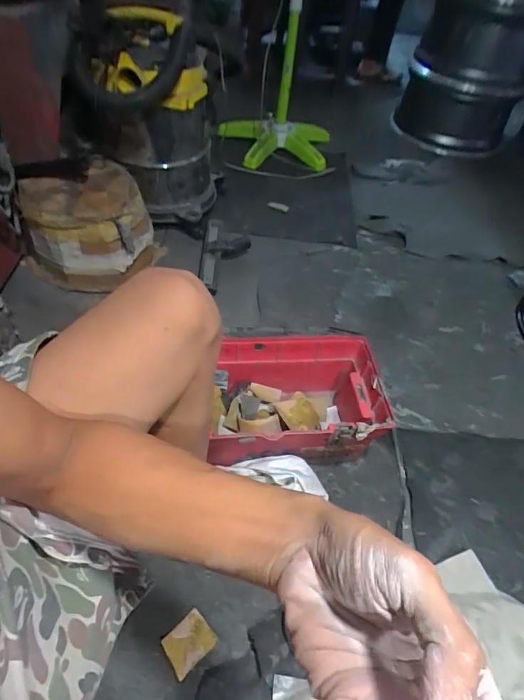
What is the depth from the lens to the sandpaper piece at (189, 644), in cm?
60.9
